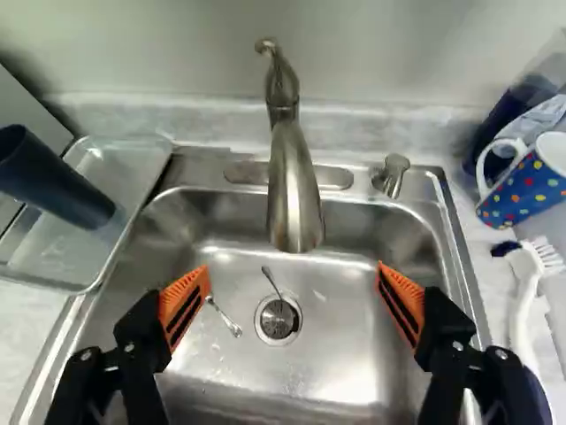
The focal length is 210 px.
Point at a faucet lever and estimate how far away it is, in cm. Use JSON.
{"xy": [282, 85], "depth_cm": 26.4}
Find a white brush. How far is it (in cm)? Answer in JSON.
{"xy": [523, 296], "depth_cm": 30.9}
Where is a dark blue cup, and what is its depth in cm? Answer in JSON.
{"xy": [62, 187], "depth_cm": 30.3}
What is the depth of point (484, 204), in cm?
35.5
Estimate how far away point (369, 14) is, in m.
0.285
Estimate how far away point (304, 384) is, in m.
0.424
